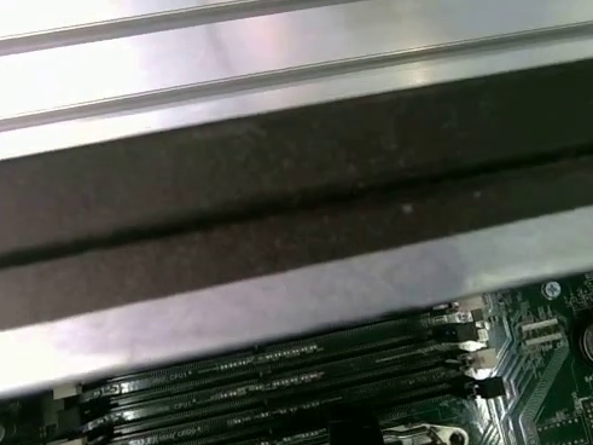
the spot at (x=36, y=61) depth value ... 23.6 cm
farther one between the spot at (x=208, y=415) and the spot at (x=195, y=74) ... The spot at (x=195, y=74)
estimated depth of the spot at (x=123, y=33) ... 23.8 cm
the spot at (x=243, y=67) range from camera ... 23.4 cm
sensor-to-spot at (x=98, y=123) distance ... 23.0 cm
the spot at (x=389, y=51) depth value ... 23.5 cm
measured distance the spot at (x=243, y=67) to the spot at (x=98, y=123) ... 7.3 cm
